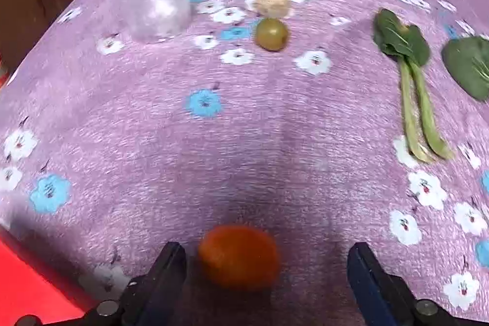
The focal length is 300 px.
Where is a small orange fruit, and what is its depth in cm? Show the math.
Location: (240, 257)
Edge pixels: (198, 257), (280, 257)
Span in the image = 280 − 198 = 82 px
Physical span ≈ 3.2 cm
Depth = focal length × physical span ÷ span in the image = 300 × 3.2 ÷ 82 = 11.7 cm
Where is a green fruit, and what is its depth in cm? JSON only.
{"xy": [271, 34], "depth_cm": 19.5}
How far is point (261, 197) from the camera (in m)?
0.15
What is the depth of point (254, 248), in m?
0.11
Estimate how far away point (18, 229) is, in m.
0.13
